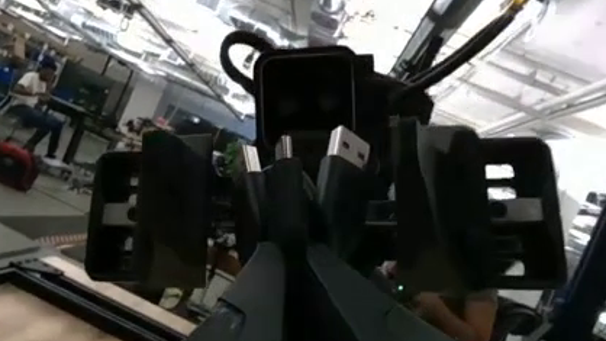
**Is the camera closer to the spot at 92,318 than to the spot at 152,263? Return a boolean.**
False

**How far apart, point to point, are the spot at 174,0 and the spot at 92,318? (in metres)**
About 5.26 m.

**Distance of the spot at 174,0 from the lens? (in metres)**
About 5.30 m.

